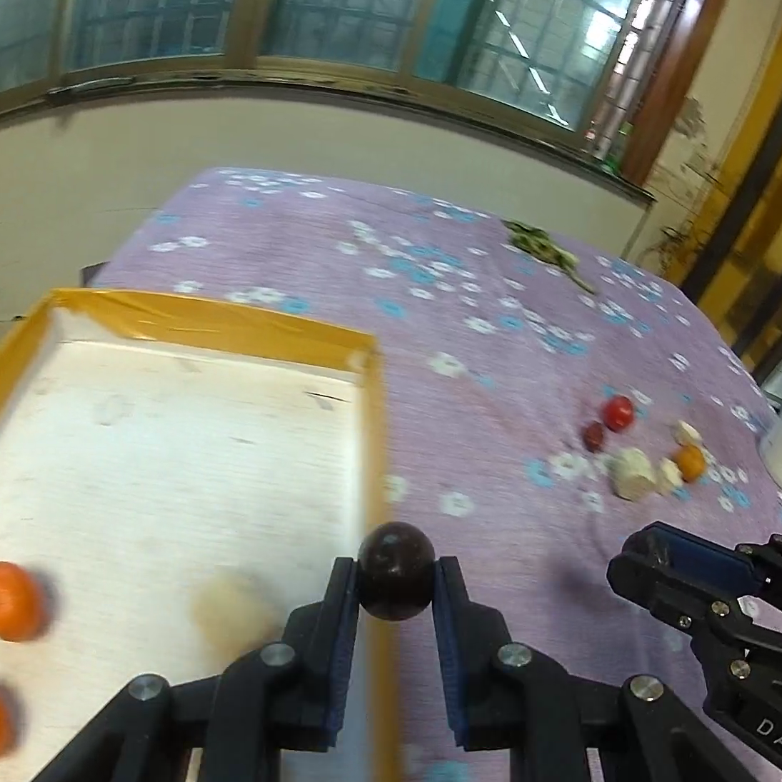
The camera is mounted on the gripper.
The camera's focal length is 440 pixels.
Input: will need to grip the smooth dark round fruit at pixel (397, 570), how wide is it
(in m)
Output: 0.021 m, roughly.
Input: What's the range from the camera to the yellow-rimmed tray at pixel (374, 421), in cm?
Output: Around 22.9 cm.
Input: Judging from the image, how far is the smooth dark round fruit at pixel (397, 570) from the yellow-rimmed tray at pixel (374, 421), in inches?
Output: It's about 5.0 in.
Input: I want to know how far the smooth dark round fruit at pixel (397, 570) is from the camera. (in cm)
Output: About 11.2 cm from the camera.
